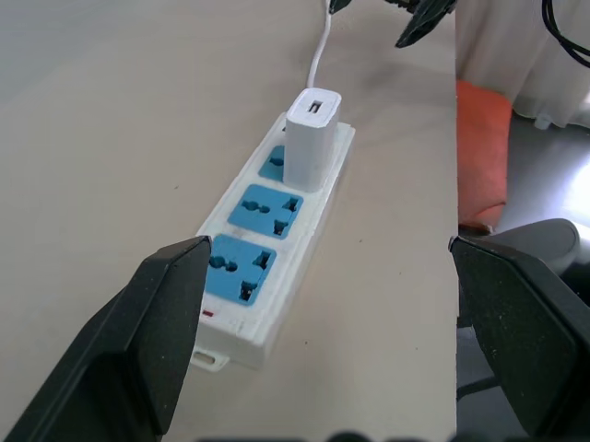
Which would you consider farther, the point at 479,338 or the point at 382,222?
the point at 382,222

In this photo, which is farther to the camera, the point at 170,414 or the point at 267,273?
the point at 267,273

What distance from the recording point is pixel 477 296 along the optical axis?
0.089 m

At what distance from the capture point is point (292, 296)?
0.195 meters

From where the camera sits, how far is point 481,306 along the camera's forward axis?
3.42 inches

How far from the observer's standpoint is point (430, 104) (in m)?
0.337

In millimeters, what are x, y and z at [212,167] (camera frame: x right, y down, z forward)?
(-60, -40, 265)

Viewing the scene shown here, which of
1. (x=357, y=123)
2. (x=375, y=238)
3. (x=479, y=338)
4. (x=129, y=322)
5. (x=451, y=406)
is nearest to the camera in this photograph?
(x=129, y=322)

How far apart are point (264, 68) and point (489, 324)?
0.337 meters

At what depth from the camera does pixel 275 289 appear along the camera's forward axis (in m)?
0.169

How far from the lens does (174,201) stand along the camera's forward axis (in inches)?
9.60

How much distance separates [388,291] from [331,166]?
82mm

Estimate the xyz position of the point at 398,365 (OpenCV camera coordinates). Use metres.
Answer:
(0.052, 0.072, 0.181)

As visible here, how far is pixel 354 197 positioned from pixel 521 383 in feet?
0.627

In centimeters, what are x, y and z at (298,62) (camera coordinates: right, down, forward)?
(0.3, -16.3, 37.1)

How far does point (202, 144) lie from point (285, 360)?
0.577 ft

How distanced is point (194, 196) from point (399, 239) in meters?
0.139

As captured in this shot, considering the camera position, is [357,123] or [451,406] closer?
[451,406]

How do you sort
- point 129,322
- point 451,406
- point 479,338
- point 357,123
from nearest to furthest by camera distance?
point 129,322 → point 479,338 → point 451,406 → point 357,123

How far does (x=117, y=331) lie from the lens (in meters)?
0.060

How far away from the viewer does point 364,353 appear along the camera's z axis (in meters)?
0.185

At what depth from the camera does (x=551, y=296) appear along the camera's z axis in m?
0.066

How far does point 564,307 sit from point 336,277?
15.4 cm
